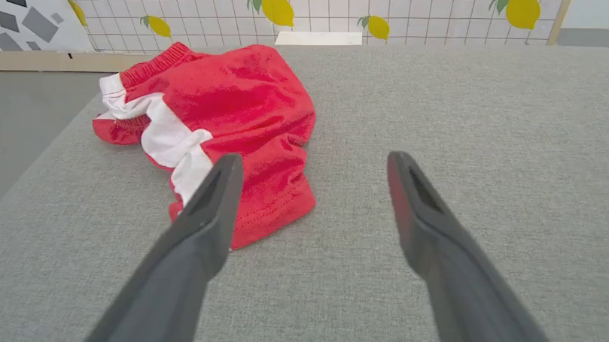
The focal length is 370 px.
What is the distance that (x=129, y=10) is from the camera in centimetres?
96.5

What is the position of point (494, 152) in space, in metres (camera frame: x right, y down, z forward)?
(0.148, -0.015, 0.283)

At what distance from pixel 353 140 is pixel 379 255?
0.105 meters

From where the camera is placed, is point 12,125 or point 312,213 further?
point 12,125

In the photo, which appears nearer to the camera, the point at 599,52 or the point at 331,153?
the point at 331,153

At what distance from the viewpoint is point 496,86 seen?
0.347m

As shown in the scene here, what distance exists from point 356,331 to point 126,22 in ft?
3.541

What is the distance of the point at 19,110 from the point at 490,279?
1333mm

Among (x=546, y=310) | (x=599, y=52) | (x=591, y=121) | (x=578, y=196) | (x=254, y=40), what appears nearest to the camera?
(x=546, y=310)

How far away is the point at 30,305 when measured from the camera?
0.238m

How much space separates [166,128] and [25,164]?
0.847m

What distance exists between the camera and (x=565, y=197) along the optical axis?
25.0 cm

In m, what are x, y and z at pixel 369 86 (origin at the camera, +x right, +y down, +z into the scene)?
(0.066, -0.087, 0.362)

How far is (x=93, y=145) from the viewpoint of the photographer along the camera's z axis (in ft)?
1.124

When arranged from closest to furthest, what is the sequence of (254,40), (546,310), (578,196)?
1. (546,310)
2. (578,196)
3. (254,40)

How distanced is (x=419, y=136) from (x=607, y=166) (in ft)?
0.446

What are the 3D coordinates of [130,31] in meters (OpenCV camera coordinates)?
(-0.503, -0.406, 1.016)

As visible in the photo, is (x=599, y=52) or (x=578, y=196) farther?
(x=599, y=52)

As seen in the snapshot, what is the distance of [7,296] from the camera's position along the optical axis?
0.245 m

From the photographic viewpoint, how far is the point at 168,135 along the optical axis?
0.892ft

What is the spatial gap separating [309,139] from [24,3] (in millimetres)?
1154

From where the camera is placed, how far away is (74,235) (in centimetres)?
26.9

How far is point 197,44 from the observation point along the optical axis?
1015 millimetres
